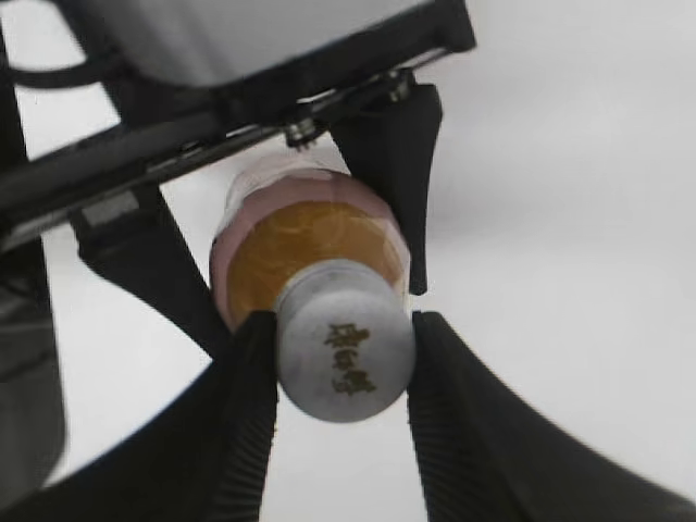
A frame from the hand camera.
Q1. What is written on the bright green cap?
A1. The cap is silvery white, not green.

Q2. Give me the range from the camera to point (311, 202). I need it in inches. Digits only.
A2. 6

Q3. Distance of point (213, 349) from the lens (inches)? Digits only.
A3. 6

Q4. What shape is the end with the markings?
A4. Round

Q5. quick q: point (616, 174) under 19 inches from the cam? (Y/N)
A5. Y

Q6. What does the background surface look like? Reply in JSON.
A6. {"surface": "plain, pale, whitish"}

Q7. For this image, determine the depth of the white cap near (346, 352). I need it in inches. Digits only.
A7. 4

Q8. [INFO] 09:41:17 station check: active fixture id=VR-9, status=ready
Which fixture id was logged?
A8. The logged fixture id is VR-9.

